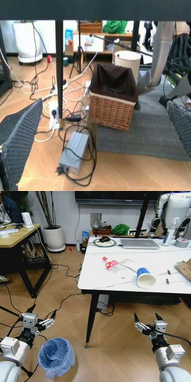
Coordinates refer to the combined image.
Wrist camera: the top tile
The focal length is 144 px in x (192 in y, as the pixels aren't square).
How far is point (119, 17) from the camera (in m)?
0.176
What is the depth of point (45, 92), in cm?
171.3
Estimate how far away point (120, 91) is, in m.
1.340
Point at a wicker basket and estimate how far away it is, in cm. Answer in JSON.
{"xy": [112, 101], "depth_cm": 95.6}
